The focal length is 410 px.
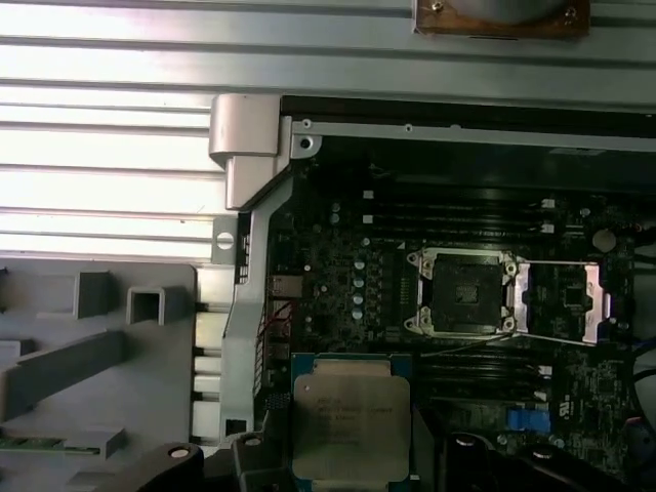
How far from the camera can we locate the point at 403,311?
341 millimetres

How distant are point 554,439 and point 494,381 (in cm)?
7.0

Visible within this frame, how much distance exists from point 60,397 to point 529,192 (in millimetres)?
445

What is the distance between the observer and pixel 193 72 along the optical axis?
37.5cm

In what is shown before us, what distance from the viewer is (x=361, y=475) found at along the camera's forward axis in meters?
0.146

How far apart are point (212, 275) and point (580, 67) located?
0.388m

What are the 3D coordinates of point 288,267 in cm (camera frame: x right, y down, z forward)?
(-3.1, 1.4, 33.9)

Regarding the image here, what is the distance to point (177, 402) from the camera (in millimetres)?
357

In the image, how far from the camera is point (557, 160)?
0.236 m

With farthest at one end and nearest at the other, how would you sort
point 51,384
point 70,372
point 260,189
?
point 70,372, point 51,384, point 260,189

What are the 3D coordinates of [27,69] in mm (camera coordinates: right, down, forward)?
(-280, -169, 376)

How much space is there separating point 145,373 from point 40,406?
0.319 feet

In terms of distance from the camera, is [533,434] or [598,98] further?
[598,98]

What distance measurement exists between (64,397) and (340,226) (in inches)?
11.33

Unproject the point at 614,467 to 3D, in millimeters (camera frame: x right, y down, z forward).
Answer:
(242, 183, 337)

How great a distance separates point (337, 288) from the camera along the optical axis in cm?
34.3

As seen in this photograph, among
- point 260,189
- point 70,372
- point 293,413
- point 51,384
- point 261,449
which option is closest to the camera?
point 261,449

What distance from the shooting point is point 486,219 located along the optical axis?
34.2cm

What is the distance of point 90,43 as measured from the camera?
0.377 meters

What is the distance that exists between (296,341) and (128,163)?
0.224m

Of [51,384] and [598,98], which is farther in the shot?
[598,98]

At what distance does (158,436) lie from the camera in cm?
35.5

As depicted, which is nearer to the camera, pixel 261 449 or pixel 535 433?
pixel 261 449
